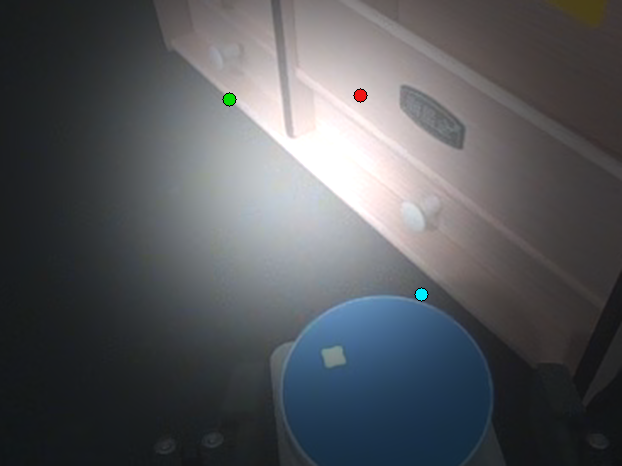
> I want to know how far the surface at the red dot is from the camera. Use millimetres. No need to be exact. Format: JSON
{"estimate_mm": 248}
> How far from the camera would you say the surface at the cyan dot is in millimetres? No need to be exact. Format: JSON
{"estimate_mm": 256}
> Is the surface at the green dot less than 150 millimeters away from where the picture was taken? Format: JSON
{"estimate": false}
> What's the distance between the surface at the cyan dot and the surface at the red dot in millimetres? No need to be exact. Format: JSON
{"estimate_mm": 79}
